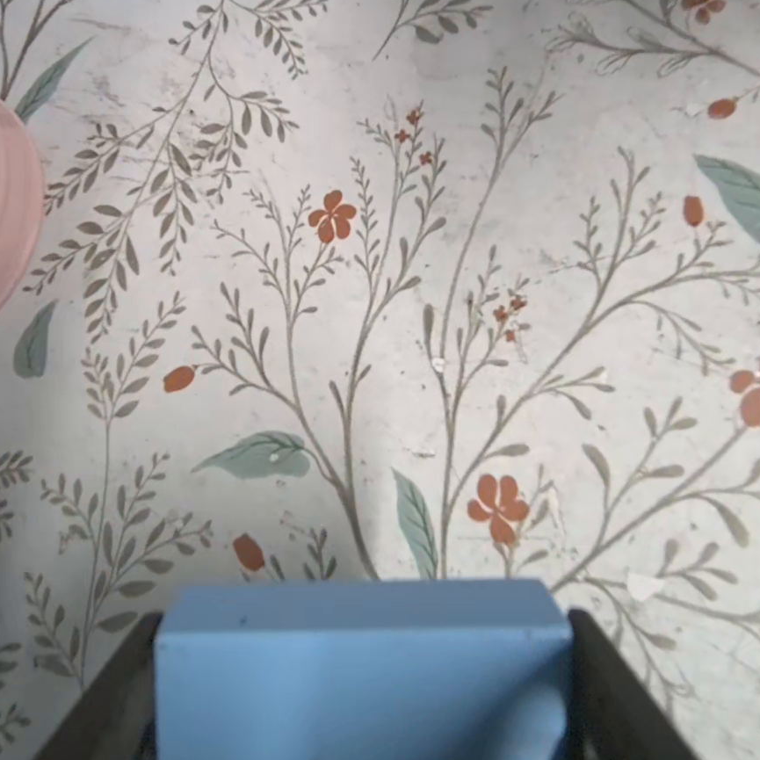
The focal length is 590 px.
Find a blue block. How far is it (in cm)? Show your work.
Pixel: (348, 701)
Endpoints: (156, 708), (567, 700)
Span in pixels = sqrt((567 - 156)^2 + (708 - 700)^2) = 411 px
True span: about 5.9 cm
Depth = focal length * true span / span in pixels = 590 * 5.9 / 411 = 8.5 cm
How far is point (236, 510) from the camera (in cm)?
16.4
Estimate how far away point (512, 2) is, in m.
0.188
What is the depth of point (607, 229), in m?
0.169
